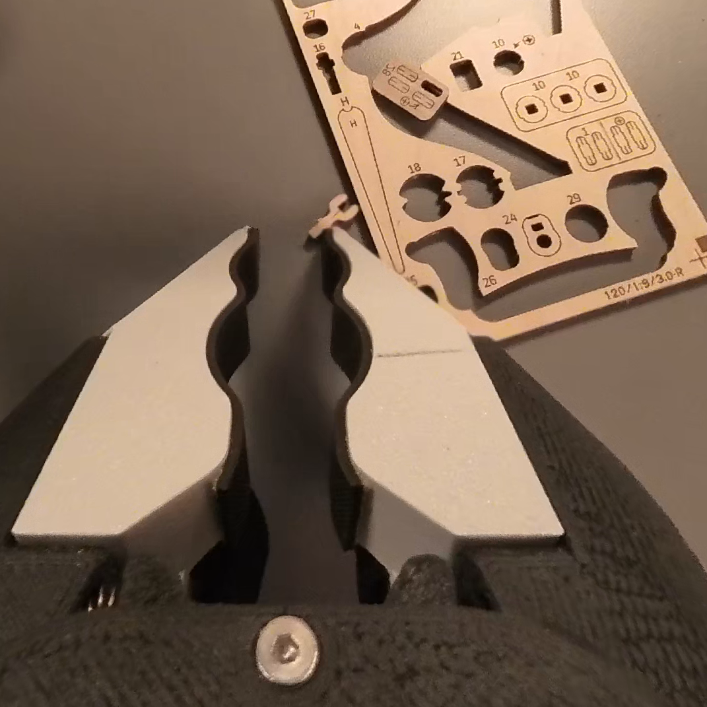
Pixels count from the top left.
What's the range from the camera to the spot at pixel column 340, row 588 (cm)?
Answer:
Approximately 14.1 centimetres
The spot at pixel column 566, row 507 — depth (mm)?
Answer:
Approximately 74 millimetres
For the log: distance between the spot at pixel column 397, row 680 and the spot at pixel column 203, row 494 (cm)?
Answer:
Approximately 3.1 centimetres
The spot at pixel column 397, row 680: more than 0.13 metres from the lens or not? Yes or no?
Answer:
No
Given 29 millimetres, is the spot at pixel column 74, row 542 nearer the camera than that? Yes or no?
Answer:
No
